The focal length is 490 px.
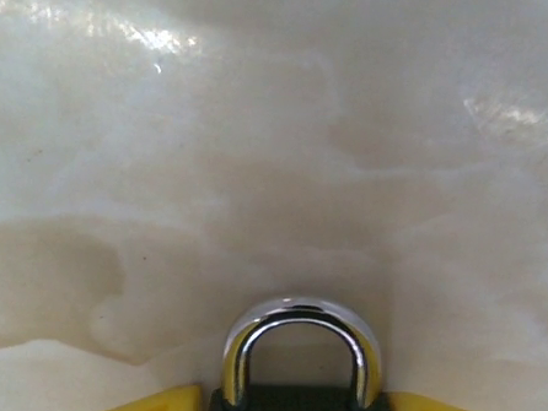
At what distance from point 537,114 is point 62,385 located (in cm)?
9.4

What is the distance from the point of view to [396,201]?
0.246ft

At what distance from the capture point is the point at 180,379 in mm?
89

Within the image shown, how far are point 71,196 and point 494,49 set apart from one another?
0.065 meters

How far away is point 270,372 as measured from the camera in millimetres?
88

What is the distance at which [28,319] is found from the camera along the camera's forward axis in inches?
3.32

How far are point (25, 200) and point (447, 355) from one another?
7.6cm

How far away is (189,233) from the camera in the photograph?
0.078 m

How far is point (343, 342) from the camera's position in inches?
3.37

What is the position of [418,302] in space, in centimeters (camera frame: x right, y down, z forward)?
(2.5, 1.7, 8.1)

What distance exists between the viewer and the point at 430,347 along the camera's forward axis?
8.5cm

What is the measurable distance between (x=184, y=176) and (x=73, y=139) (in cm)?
1.7

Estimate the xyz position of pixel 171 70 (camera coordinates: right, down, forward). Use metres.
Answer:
(-0.014, -0.019, 0.069)

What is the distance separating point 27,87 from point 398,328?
0.070 metres

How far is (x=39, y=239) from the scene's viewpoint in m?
0.079

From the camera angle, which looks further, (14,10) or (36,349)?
(36,349)

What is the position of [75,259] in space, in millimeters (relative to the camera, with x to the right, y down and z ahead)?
(-32, 9, 80)

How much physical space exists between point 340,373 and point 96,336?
45 millimetres

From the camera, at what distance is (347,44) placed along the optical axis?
0.219 ft
